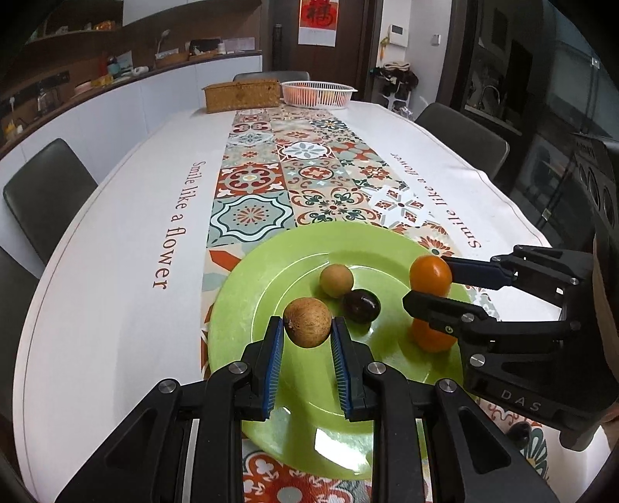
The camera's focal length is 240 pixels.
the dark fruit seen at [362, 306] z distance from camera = 16.9 centimeters.
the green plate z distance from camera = 17.7 centimeters.
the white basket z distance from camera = 62.8 centimeters.
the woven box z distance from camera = 61.6 centimeters.
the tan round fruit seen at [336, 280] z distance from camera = 18.1 centimeters.
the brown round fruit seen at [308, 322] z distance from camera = 11.2 centimeters.
